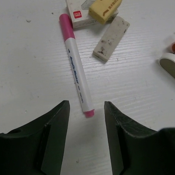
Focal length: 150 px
<question>Is the target, the pink-capped marker pen seen at (75, 67), left or right of where the fingers are?</question>
<answer>left</answer>
<question>Is the gripper lined up with the yellow eraser seen at (105, 7) to within 3 centimeters?</question>
<answer>nope</answer>
